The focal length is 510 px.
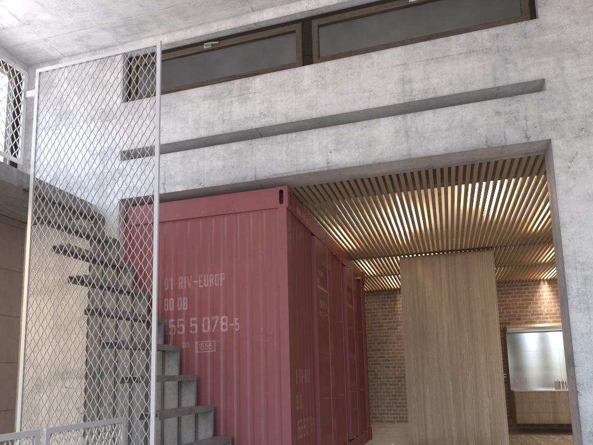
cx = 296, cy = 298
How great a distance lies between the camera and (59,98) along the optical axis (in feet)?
19.7

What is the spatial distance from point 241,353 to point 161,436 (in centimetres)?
113

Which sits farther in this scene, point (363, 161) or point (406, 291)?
point (406, 291)

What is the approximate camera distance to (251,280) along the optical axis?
513 centimetres

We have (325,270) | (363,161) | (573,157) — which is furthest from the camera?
(325,270)

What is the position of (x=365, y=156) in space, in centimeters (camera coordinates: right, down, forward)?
(65, -136, 482)

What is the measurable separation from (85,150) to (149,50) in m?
1.35

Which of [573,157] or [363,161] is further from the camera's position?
[363,161]

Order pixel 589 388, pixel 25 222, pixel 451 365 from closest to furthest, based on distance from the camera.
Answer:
pixel 589 388 → pixel 25 222 → pixel 451 365

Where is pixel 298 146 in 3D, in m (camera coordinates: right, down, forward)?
(0.02, -1.51, 5.03)

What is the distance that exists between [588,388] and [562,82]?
8.54ft

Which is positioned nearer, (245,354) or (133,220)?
(245,354)

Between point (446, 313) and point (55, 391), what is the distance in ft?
18.9

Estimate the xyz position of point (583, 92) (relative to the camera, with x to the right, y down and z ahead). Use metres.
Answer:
(2.45, -1.76, 4.33)

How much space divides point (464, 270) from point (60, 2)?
6.47 metres

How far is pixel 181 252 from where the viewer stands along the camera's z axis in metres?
5.40

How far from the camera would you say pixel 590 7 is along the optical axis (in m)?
4.40

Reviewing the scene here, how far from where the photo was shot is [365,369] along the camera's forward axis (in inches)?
332

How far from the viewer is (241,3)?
527cm

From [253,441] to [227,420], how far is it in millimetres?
329

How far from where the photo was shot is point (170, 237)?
5460 millimetres

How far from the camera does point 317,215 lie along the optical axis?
20.9 feet

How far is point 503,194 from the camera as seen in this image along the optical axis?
5767 mm
